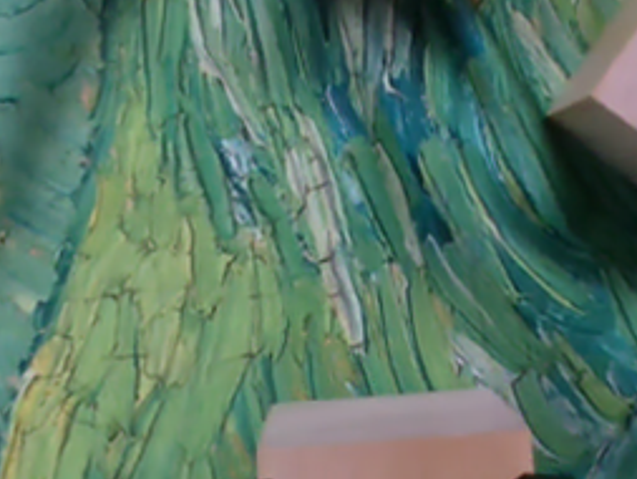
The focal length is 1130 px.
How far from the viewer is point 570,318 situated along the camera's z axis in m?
0.28

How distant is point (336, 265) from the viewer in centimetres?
29.8

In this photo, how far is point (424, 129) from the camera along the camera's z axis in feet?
0.95

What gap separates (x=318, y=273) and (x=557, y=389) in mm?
68

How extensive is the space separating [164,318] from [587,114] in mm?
120

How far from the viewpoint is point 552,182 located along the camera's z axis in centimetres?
28.9

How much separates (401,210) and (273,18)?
6.0 centimetres

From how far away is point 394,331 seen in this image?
0.976ft

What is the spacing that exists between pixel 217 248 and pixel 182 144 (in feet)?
0.09

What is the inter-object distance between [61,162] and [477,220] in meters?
0.11

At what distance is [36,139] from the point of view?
11.64 inches

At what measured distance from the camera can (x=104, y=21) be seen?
0.29 m

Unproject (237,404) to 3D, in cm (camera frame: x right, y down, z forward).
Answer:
(-2.1, 4.2, 29.9)

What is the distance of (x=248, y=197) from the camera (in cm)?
29.8

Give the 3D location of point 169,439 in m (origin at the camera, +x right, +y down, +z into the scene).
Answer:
(-0.038, 0.051, 0.300)

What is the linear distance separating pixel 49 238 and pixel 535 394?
0.13m

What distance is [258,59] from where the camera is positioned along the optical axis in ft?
0.97

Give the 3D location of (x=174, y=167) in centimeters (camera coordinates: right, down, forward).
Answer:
(-3.7, -1.9, 29.8)
